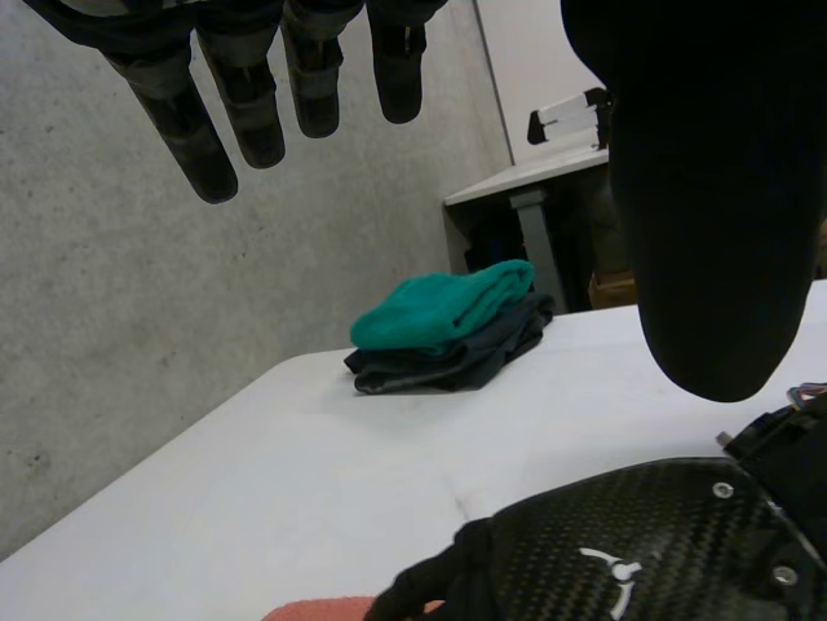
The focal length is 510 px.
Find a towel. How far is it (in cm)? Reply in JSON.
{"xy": [432, 311], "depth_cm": 59.3}
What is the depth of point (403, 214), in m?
1.50
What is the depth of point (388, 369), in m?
0.64
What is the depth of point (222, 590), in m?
0.38
